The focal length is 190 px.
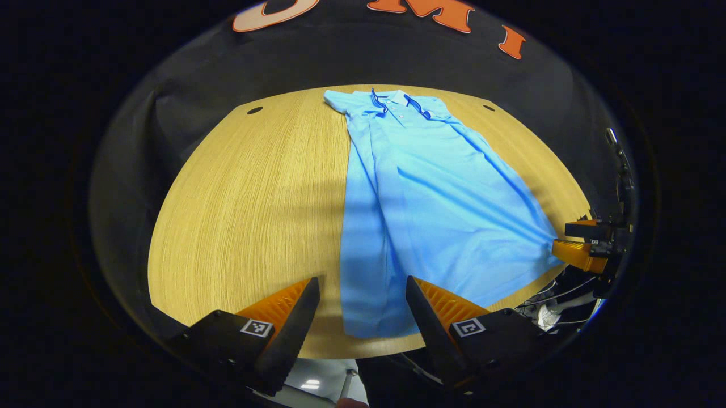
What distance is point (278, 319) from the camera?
7.6 cm

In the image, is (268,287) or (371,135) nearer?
(268,287)

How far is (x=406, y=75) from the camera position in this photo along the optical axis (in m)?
0.480

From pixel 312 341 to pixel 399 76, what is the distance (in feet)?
2.655

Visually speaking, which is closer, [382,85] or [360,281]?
[360,281]

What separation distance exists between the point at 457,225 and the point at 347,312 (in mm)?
165

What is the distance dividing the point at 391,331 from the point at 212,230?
267 millimetres

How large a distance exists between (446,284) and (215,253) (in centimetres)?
28.3

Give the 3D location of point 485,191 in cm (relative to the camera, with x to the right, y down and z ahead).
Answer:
(18.5, -2.9, 22.7)

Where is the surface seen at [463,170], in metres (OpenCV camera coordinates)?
(0.162, -0.071, 0.255)

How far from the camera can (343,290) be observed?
0.161 m

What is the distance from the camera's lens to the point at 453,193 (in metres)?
0.224

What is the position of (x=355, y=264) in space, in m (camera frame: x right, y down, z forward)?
(-0.007, 0.065, 0.176)

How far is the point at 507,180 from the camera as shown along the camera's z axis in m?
0.243

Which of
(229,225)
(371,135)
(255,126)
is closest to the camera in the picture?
(229,225)

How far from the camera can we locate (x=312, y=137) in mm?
305

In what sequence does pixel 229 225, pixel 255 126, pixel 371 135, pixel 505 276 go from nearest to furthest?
pixel 505 276 → pixel 229 225 → pixel 371 135 → pixel 255 126

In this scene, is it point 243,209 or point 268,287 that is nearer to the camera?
point 268,287

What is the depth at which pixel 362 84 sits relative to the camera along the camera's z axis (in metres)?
0.512

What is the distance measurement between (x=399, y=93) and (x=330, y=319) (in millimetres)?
590

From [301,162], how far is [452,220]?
0.775 feet

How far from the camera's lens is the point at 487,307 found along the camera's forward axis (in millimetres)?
140

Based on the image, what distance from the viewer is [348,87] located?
0.492m
